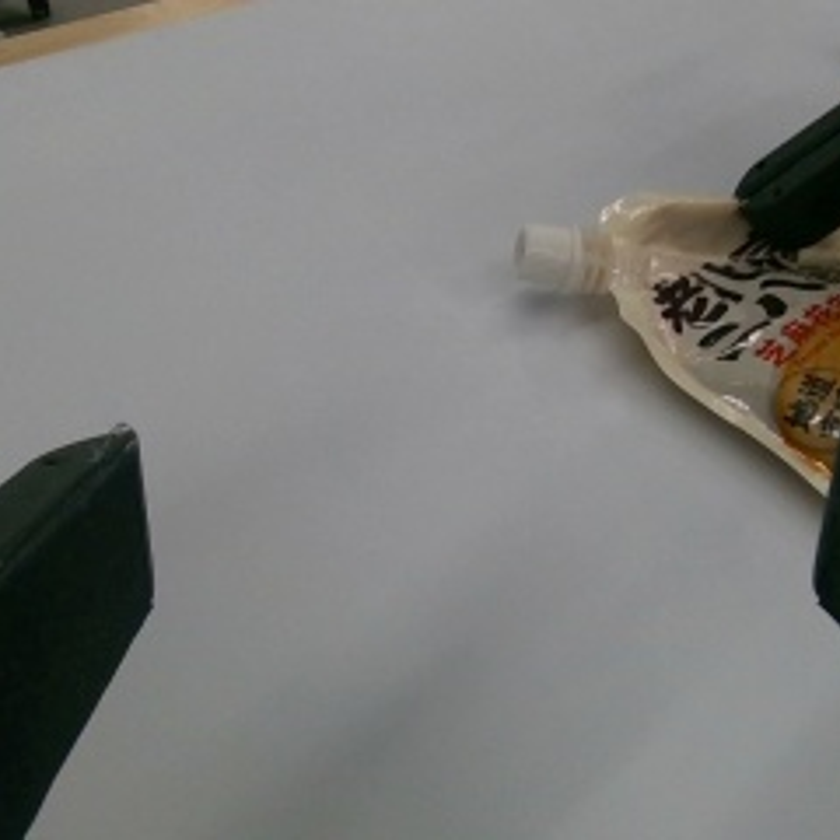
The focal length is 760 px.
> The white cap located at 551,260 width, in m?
0.020 m.
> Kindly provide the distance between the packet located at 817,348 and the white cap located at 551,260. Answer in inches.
3.1 in.
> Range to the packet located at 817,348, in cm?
20.5 cm.
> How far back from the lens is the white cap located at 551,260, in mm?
231 mm.
